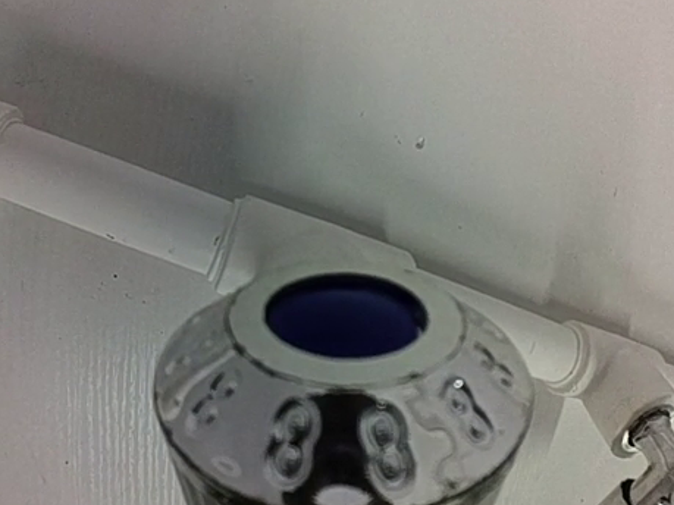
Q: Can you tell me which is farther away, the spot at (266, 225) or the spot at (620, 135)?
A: the spot at (620, 135)
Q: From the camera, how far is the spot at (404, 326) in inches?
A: 2.5 inches
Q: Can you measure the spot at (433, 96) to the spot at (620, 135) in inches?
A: 4.2 inches
